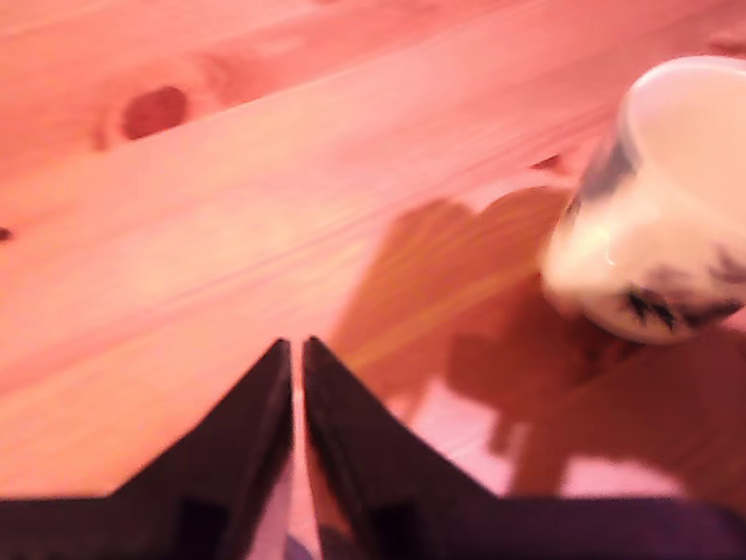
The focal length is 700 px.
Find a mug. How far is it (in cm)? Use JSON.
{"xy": [650, 253], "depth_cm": 23.9}
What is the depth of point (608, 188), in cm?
24.6
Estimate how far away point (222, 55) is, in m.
0.364
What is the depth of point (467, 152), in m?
0.337
